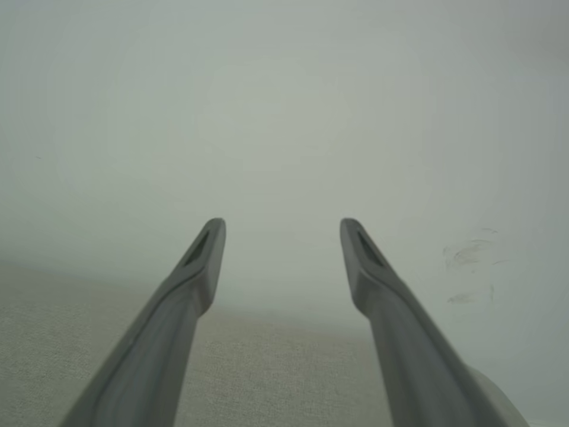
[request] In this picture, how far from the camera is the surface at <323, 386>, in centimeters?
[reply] About 34.4 centimeters
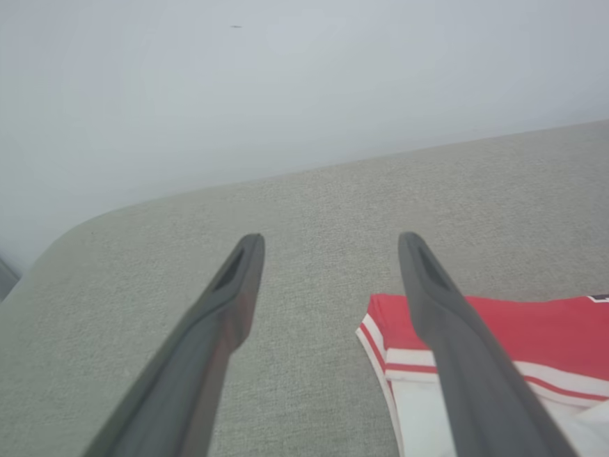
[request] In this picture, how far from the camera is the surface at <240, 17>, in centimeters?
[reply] About 48.8 centimeters
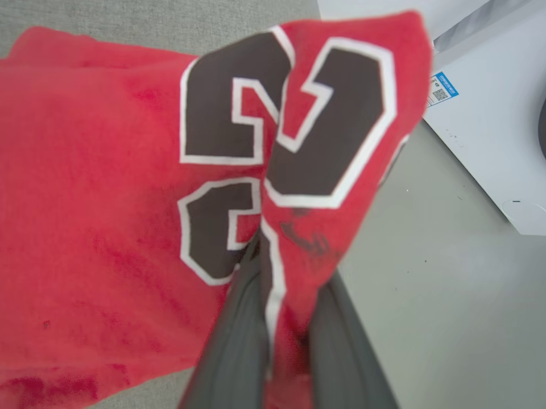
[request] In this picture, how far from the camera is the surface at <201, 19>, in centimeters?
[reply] About 18.5 centimeters
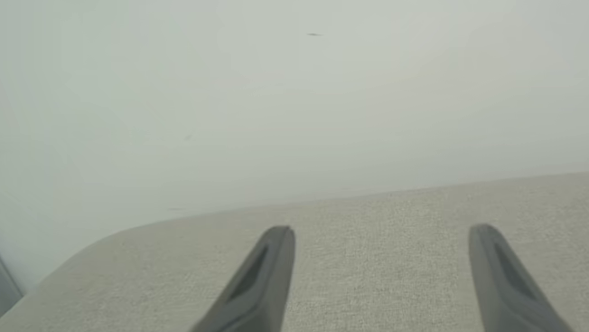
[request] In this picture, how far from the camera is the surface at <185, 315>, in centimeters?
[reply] About 35.5 centimeters
